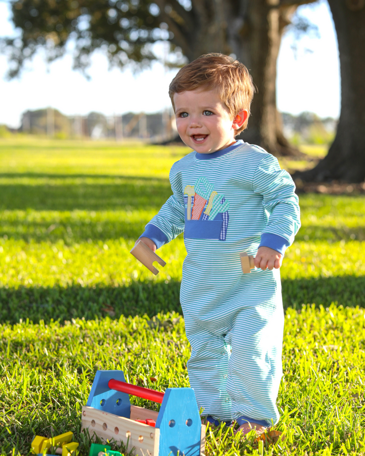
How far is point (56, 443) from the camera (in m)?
2.191
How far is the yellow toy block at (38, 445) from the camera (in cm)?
218.2
